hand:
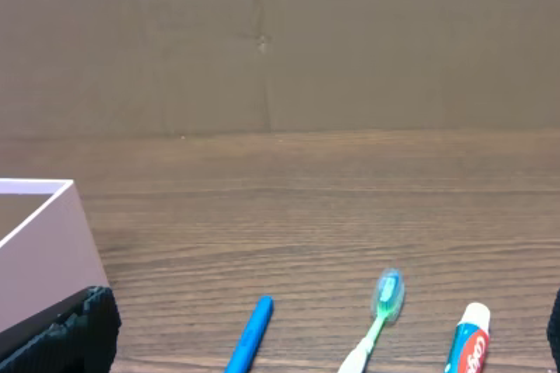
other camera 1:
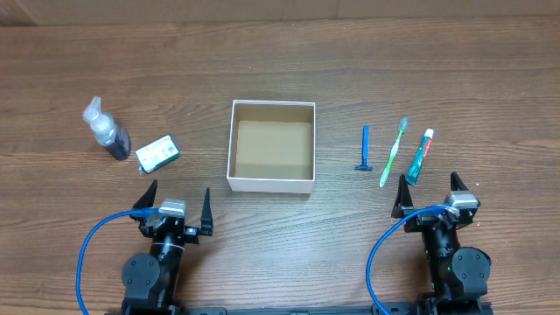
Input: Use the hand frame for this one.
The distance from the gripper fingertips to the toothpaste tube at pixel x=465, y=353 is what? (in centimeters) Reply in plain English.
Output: Distance from the fingertips to the toothpaste tube at pixel x=465, y=353: 22.0 centimeters.
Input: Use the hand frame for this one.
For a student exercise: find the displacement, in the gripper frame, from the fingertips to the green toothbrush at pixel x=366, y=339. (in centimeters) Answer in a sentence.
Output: The gripper-frame move from the fingertips to the green toothbrush at pixel x=366, y=339 is 2.6 centimeters to the right, 17.3 centimeters down and 15.3 centimeters forward.
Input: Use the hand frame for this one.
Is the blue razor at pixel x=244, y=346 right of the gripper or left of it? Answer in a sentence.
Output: To line up with the blue razor at pixel x=244, y=346, the gripper must shift left.
